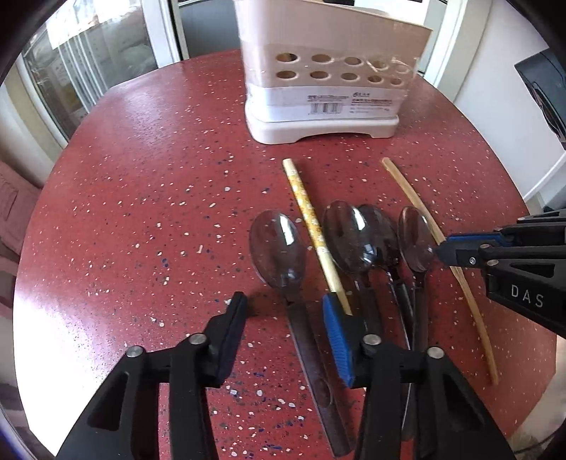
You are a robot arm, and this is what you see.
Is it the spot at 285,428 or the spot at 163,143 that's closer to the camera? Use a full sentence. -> Weighing the spot at 285,428 against the spot at 163,143 for camera distance, the nearer is the spot at 285,428.
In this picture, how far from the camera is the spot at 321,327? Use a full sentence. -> Judging by eye, the spot at 321,327 is 121 millimeters from the camera.
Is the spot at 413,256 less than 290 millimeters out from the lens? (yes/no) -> Yes.
